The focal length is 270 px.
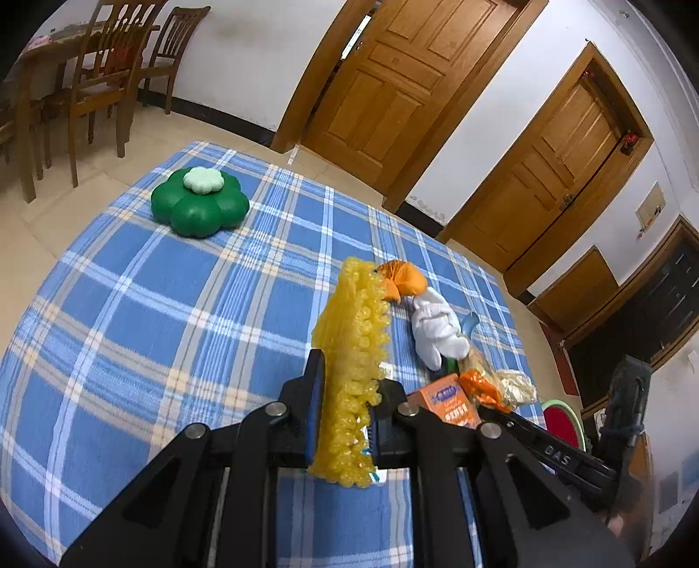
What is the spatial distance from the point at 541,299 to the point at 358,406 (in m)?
2.616

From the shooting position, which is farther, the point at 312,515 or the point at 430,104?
the point at 430,104

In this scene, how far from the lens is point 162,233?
186mm

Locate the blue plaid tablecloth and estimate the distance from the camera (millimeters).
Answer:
(153, 306), 149 millimeters

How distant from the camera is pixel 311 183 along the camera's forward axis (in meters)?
0.352

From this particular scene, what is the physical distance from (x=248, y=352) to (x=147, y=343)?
2.76 inches

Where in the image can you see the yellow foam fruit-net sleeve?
[354, 371]

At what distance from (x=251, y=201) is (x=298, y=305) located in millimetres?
138

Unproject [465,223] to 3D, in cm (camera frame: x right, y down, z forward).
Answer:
(94.5, -52.4, 195.4)

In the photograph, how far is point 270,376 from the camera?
0.539 ft

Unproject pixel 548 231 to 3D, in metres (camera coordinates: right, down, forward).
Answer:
(1.755, -0.503, 1.818)

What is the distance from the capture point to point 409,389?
0.686 ft

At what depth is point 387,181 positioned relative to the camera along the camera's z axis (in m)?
1.861

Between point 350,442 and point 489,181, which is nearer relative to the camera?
point 350,442

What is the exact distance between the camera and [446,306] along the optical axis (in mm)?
238

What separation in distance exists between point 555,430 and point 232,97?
228.2 cm

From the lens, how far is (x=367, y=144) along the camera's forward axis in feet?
5.747

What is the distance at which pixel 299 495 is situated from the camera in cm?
12.1

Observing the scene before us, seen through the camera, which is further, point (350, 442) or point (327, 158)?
point (327, 158)
